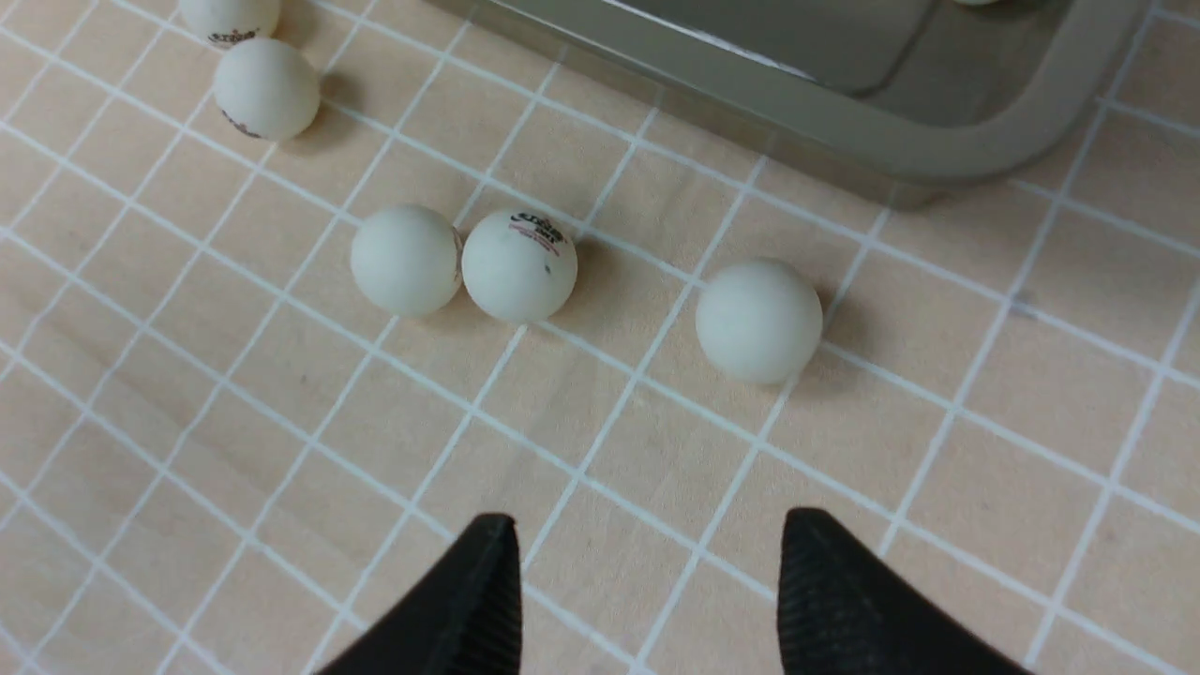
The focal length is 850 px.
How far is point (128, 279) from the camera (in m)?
0.359
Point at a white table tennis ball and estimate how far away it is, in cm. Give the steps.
Pixel: (760, 303)
Edge pixels: (712, 277), (804, 365)
Apparent size = sqrt((804 - 712)**2 + (365 - 277)**2) = 127 px
Real size ~ 4.0 cm
Depth = focal length * real size / apparent size = 850 * 4.0 / 127 = 26.8 cm
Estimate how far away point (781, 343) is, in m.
0.258
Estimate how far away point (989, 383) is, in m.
0.273
